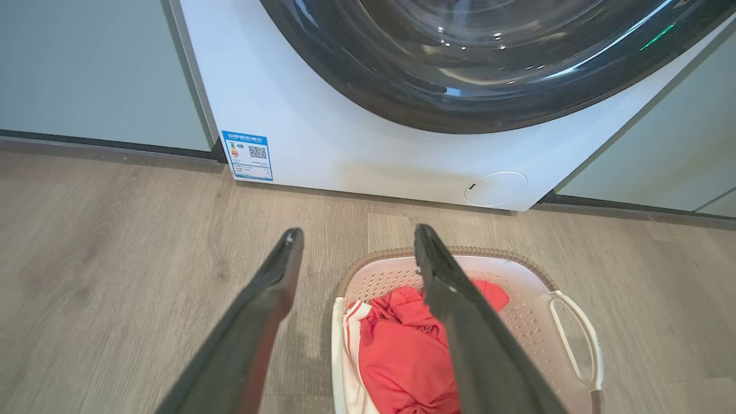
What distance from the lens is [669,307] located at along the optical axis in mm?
558

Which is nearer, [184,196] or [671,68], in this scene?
[671,68]

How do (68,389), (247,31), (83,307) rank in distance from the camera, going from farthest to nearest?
1. (83,307)
2. (68,389)
3. (247,31)

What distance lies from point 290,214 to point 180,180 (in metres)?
0.225

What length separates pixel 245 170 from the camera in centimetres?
49.5

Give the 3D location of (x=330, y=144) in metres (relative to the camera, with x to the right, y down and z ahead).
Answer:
(-0.057, -0.084, 0.438)

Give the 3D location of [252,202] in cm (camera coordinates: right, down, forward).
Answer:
(-21.8, 0.8, 53.3)

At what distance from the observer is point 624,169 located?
50.4cm

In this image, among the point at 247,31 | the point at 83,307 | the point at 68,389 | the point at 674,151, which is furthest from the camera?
the point at 674,151

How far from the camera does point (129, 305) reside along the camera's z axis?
40.1cm

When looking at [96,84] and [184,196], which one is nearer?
[96,84]

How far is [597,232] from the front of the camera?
646 mm

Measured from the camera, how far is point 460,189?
0.531 metres

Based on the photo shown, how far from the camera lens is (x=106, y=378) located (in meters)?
0.344

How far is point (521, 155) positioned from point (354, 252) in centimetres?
32.4

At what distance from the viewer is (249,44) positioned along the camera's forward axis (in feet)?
1.016

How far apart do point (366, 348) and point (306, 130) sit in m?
0.311

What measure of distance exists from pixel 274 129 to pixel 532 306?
0.442 m

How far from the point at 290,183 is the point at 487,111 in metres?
0.353

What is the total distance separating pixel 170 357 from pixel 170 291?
0.095 metres

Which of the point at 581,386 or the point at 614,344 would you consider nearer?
the point at 581,386

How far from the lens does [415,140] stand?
0.426 meters

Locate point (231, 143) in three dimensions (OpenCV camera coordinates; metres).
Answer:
(-0.213, -0.087, 0.439)
